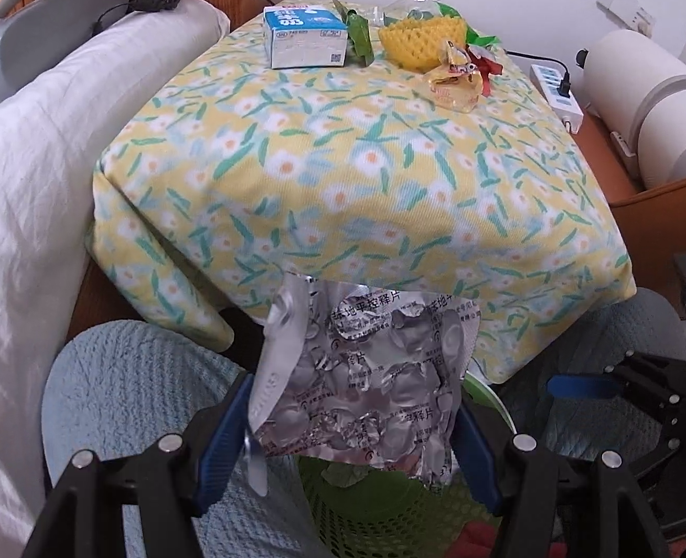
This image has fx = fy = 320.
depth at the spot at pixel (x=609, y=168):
32.7 cm
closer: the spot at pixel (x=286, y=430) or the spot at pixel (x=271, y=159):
the spot at pixel (x=286, y=430)
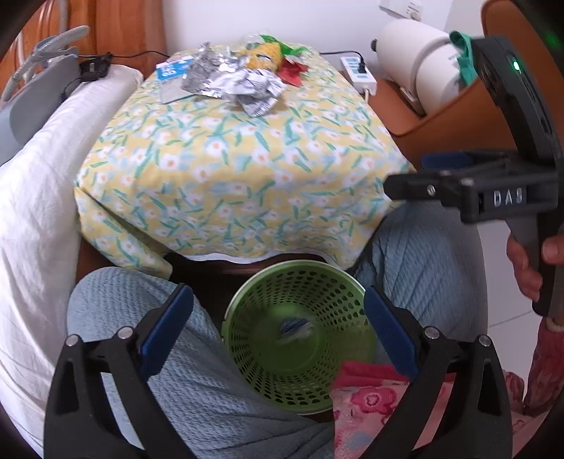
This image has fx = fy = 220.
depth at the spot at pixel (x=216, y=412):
13.1 cm
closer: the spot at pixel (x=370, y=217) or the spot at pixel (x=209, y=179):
the spot at pixel (x=209, y=179)
